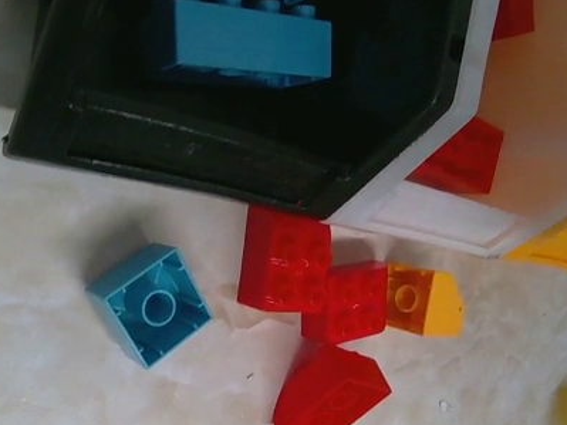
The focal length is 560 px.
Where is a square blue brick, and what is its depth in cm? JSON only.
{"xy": [149, 303], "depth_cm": 20.2}
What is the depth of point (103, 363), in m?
0.212
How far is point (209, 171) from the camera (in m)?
0.183
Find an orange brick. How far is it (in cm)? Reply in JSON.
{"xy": [422, 300], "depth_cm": 26.5}
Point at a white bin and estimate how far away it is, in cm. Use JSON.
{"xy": [458, 226], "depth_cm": 25.1}
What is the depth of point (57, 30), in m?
0.124
